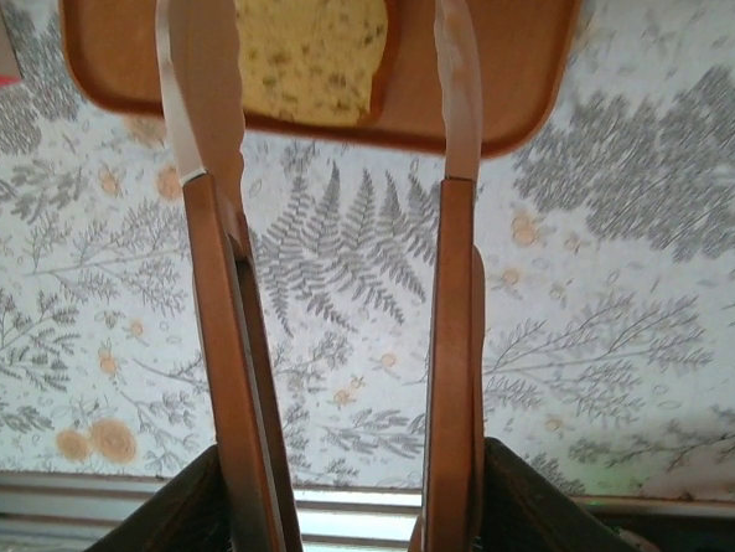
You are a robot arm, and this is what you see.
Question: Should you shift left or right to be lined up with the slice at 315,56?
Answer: Left.

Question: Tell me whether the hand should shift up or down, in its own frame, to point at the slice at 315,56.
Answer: Up.

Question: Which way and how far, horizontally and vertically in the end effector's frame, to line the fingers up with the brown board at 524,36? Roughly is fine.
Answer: Right 8 centimeters, up 8 centimeters.

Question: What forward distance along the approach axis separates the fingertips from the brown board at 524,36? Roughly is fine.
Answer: 19 centimeters.

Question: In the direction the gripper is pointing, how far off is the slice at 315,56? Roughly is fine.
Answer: 19 centimeters.

